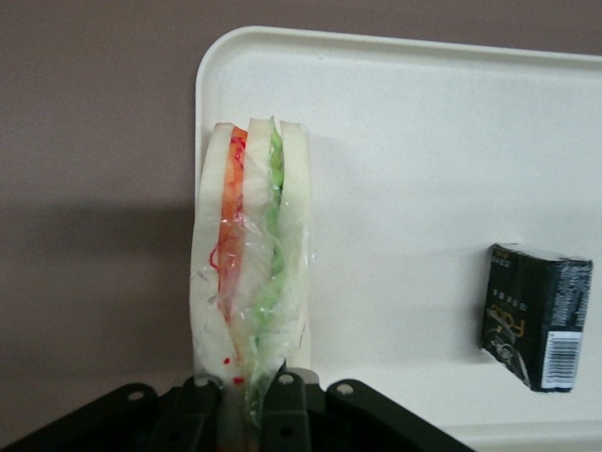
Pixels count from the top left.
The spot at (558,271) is two inches above the tabletop.
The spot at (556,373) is two inches above the tabletop.
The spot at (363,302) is zero inches above the tabletop.
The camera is nine inches above the tabletop.
